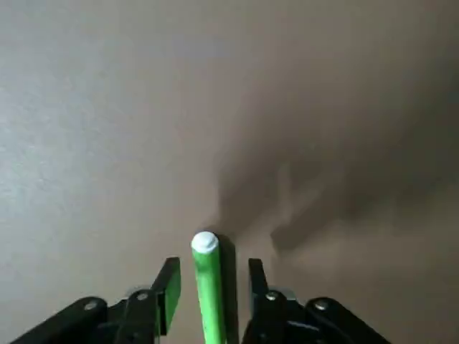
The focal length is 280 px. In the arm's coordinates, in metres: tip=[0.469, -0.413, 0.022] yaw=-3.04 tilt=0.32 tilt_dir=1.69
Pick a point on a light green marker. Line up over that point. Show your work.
Light green marker: pixel (209, 287)
Spot straight below the gripper: (215, 263)
Offset right in the picture ≈ -0.004 m
Offset up in the picture ≈ -0.018 m
Picture right, in the arm's axes = (cos(yaw), sin(yaw)) = (cos(-3.04), sin(-3.04)) = (-0.995, -0.101)
Picture up, in the arm's axes = (-sin(yaw), cos(yaw)) = (0.101, -0.995)
Move = offset right · picture right + offset up · picture up = -0.004 · (-0.995, -0.101) + (-0.018) · (0.101, -0.995) = (0.002, 0.018) m
Target = tip + move = (0.469, -0.413) + (0.002, 0.018) = (0.471, -0.395) m
Length of the move = √(0.002² + 0.018²) = 0.018 m
Lined up before moving (within 0.02 m)? 0.018 < 0.02, so yes
